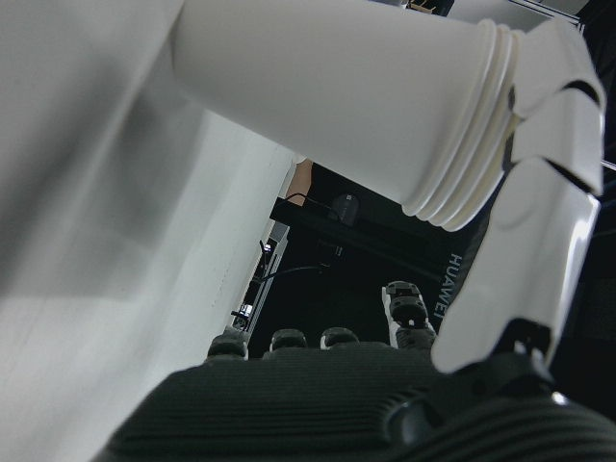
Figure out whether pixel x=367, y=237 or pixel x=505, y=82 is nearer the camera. pixel x=505, y=82
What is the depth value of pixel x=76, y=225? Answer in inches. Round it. 6
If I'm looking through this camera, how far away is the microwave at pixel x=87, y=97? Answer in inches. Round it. not in frame
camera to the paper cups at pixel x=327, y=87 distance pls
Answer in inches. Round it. 6
